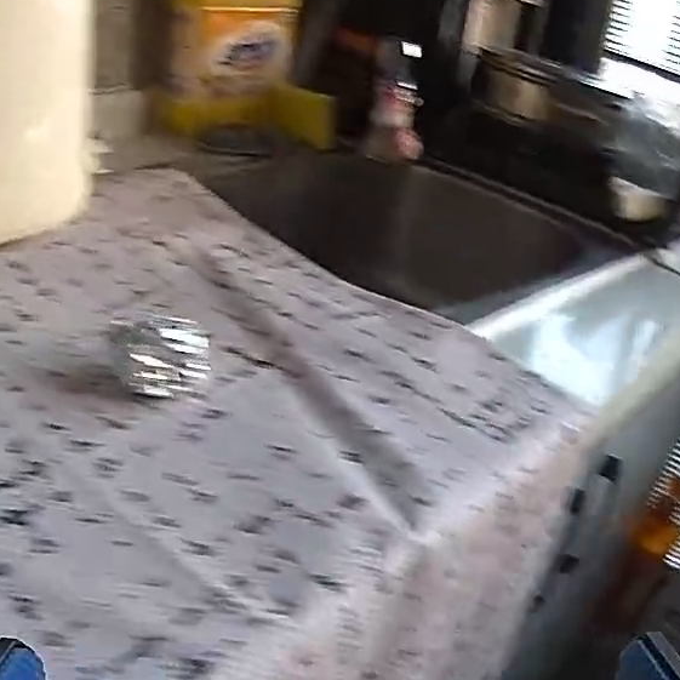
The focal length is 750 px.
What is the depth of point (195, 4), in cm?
64.6
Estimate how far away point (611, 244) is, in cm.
62.8
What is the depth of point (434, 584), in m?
0.318
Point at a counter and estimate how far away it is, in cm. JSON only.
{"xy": [110, 584], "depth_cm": 25.6}
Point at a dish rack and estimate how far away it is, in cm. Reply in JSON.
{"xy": [632, 3], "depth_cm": 80.0}
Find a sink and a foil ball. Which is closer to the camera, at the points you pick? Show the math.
Sink: at (413, 233), depth ≈ 76.2 cm
Foil ball: at (159, 360), depth ≈ 34.0 cm
Compare the depths: 34.0 < 76.2
Answer: foil ball
